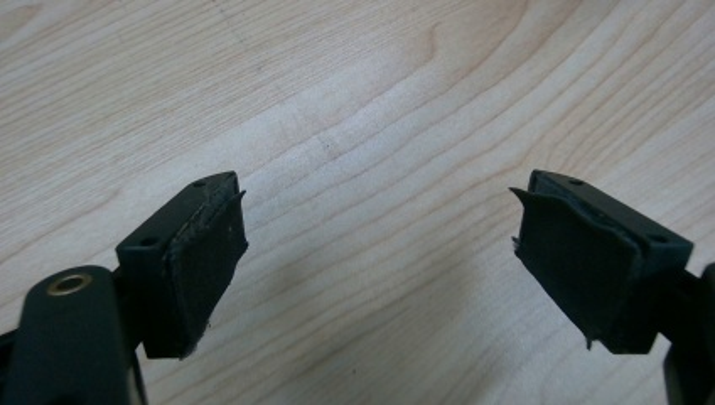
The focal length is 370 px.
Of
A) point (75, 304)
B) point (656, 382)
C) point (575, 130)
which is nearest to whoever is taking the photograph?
point (75, 304)

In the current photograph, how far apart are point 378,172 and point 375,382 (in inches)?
2.64

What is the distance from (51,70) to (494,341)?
0.618 feet

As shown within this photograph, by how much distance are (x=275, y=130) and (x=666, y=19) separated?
17.0cm

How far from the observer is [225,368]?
10.8 cm

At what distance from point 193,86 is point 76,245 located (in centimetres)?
6.8

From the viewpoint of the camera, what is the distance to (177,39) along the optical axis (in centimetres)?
14.6

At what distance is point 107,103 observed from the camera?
0.14 meters

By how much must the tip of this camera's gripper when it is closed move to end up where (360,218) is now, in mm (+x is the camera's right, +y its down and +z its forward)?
(-4, 10, 16)

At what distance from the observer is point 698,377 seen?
0.198ft

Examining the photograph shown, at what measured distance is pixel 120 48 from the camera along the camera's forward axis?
144mm

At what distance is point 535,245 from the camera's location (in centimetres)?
9.6

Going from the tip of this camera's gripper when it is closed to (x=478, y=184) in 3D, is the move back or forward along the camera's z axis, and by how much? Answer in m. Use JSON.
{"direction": "forward", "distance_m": 0.021}

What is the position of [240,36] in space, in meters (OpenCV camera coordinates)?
(-0.047, -0.067, 0.147)

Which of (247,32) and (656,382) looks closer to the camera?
(656,382)

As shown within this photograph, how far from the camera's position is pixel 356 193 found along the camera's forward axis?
0.13m

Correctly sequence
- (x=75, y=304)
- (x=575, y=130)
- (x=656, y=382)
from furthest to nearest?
(x=575, y=130) → (x=656, y=382) → (x=75, y=304)

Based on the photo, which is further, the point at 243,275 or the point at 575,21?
the point at 575,21

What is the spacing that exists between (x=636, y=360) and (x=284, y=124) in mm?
138

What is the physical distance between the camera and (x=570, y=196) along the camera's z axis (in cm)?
8.3

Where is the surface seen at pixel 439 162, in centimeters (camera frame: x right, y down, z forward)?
(2.9, -1.4, 13.1)

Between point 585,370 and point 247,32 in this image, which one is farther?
point 247,32

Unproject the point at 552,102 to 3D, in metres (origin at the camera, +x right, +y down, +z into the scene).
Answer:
(0.075, -0.039, 0.140)

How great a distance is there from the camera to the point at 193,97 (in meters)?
0.14

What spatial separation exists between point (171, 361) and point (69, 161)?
3.15 inches

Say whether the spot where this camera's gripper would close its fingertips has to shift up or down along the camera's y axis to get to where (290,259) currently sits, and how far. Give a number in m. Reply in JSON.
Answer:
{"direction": "down", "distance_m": 0.023}

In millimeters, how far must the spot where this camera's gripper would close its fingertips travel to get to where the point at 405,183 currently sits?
24
